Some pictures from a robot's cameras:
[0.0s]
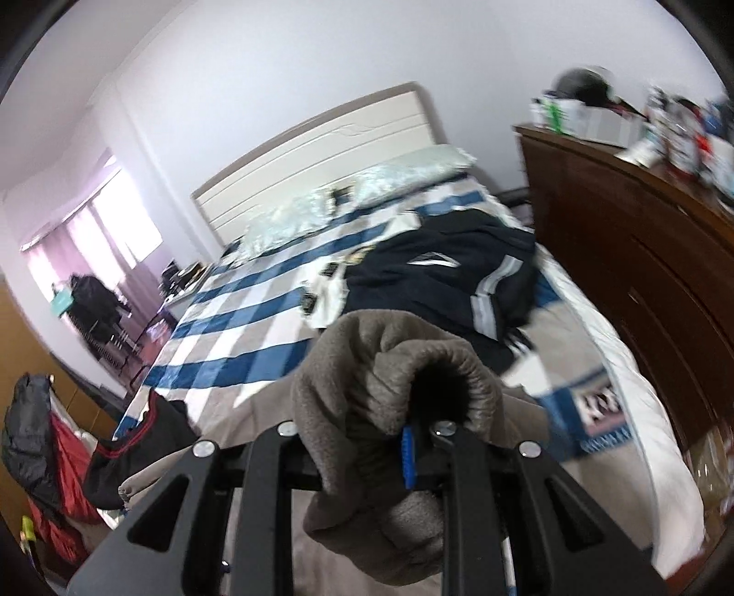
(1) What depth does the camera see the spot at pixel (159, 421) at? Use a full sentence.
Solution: The camera is separated from the spot at pixel (159, 421) by 608 mm.
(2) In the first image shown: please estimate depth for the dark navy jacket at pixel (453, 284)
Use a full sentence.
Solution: The z-distance from the camera to the dark navy jacket at pixel (453, 284) is 512 mm.
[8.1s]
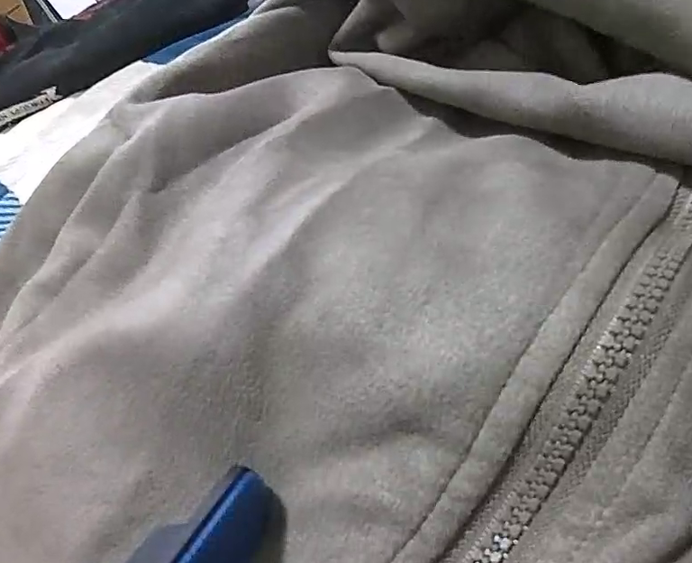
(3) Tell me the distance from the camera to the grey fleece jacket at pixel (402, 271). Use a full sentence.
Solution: In camera coordinates, the grey fleece jacket at pixel (402, 271) has a depth of 122 mm.
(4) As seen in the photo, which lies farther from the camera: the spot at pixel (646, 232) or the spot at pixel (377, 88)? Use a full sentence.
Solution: Seen from the camera, of the spot at pixel (646, 232) and the spot at pixel (377, 88) the further one is the spot at pixel (377, 88).
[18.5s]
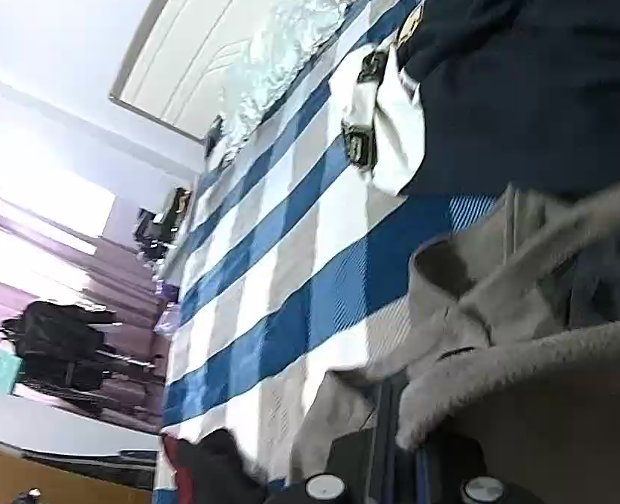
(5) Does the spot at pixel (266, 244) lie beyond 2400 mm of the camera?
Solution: nope
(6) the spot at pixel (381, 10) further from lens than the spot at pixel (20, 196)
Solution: nope
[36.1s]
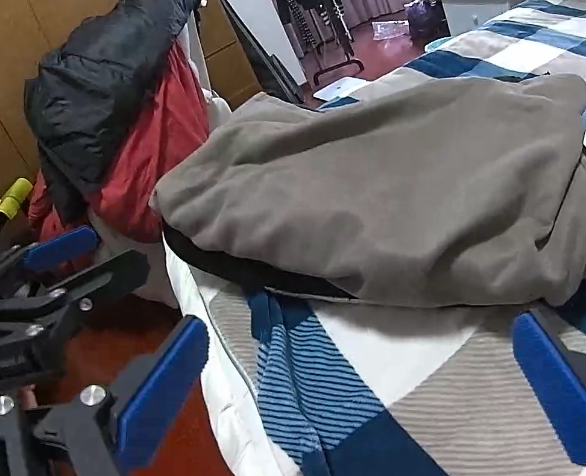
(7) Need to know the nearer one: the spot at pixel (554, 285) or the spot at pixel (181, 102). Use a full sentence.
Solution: For the spot at pixel (554, 285) versus the spot at pixel (181, 102), closer to the camera is the spot at pixel (554, 285).
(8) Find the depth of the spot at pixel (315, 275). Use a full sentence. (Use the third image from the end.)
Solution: The camera is separated from the spot at pixel (315, 275) by 127 mm.
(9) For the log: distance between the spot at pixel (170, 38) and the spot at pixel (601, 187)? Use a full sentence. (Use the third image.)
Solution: From the spot at pixel (170, 38) to the spot at pixel (601, 187) it is 1771 mm.
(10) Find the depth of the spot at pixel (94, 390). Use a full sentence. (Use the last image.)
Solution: The spot at pixel (94, 390) appears at a camera distance of 79 mm.
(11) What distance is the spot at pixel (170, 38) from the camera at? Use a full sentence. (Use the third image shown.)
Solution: From the lens, the spot at pixel (170, 38) is about 1651 mm away.
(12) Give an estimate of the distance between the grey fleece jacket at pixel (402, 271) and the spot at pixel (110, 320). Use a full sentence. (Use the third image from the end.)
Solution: Measured point to point, the grey fleece jacket at pixel (402, 271) and the spot at pixel (110, 320) are 80 mm apart.
